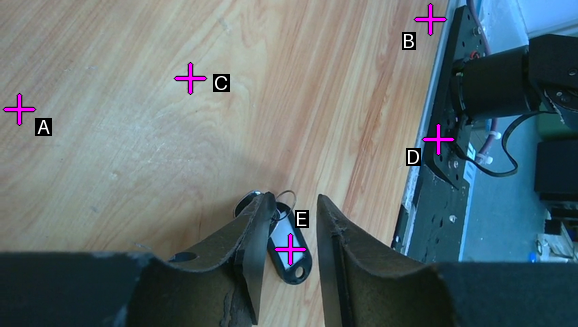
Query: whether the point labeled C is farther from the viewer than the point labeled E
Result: no
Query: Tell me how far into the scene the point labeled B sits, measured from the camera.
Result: about 29.2 cm
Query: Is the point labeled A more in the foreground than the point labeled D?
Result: yes
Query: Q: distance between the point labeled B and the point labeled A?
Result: about 32.6 cm
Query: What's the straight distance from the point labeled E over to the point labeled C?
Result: about 10.0 cm
